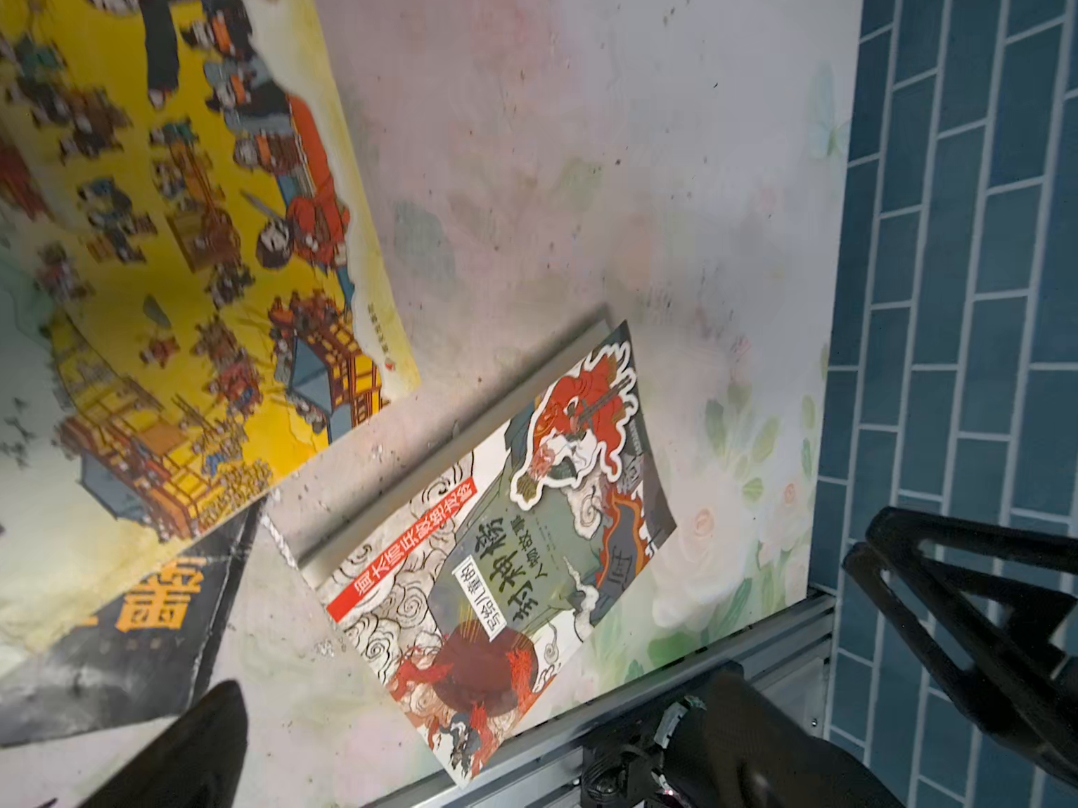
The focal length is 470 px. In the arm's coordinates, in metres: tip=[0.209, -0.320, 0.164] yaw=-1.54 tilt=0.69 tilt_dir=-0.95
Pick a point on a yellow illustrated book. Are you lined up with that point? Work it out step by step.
Yellow illustrated book: pixel (147, 219)
Spot straight below the gripper: (292, 500)
Gap right in the picture ≈ -0.050 m
Gap up in the picture ≈ 0.104 m
Picture right, in the arm's axes = (cos(yaw), sin(yaw)) = (cos(-1.54), sin(-1.54)) = (0.031, -1.000)
Picture up, in the arm's axes = (-sin(yaw), cos(yaw)) = (1.000, 0.031)
Move = gap right × picture right + gap up × picture up = -0.050 × (0.031, -1.000) + 0.104 × (1.000, 0.031) = (0.102, 0.053) m
Target = tip + move = (0.209, -0.320) + (0.102, 0.053) = (0.311, -0.267) m
Distance to move = √(0.102² + 0.053²) = 0.115 m
Lined up (within 0.02 m)? 0.115 ≥ 0.02, so no
